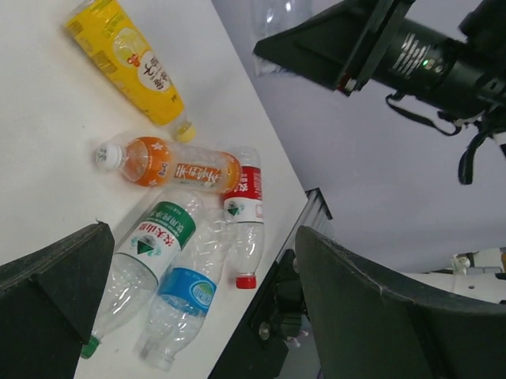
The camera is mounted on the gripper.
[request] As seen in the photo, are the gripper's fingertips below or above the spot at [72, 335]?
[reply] In the photo, the gripper's fingertips are above the spot at [72, 335].
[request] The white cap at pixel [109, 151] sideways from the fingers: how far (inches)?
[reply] 4.5 in to the left or so.
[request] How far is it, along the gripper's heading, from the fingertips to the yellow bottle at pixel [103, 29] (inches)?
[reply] Approximately 12.0 in.
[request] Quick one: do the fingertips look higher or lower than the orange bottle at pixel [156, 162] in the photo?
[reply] In the photo, the fingertips appear lower than the orange bottle at pixel [156, 162].
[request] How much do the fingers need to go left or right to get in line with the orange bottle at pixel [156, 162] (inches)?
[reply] Something like 2.6 in to the left.
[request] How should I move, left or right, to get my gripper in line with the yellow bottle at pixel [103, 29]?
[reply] The yellow bottle at pixel [103, 29]? left.
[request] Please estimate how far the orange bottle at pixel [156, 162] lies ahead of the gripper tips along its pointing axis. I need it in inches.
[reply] About 8.1 in, forward only.
